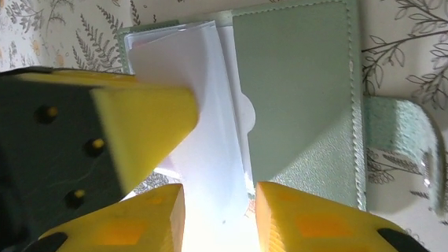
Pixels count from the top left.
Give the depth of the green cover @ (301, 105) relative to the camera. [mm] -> 134 mm
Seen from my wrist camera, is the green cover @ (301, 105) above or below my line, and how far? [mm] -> up: 5 mm
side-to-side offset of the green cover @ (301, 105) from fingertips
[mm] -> right: 36 mm
